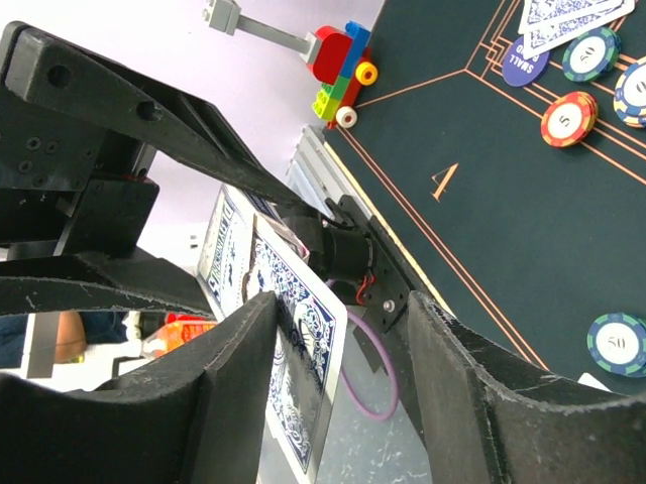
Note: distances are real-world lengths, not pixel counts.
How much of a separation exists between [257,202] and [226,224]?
0.065ft

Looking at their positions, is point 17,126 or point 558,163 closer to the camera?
point 17,126

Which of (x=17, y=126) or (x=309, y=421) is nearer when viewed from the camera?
(x=309, y=421)

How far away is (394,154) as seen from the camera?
1.753 ft

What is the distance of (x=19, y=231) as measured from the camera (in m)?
0.186

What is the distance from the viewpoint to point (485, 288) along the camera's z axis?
39.3 centimetres

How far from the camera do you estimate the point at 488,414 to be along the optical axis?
63 mm

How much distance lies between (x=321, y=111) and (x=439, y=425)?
1.838 feet

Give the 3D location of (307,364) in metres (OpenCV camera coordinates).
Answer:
(-0.005, 0.036, 0.130)

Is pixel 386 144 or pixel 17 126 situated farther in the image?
pixel 386 144

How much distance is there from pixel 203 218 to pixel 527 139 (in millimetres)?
576

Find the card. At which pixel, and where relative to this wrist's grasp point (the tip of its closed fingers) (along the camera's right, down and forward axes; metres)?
(300,333), offset (-0.013, 0.000, -0.014)

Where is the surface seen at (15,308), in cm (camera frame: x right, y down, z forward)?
(-12.8, 2.8, 18.8)

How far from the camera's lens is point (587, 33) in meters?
0.324

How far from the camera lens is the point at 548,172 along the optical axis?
35.0cm

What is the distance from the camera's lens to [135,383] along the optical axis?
7.4 cm

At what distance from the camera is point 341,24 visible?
64.8 centimetres

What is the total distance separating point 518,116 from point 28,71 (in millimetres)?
363

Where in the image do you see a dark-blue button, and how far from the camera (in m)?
[523,63], 0.379 m
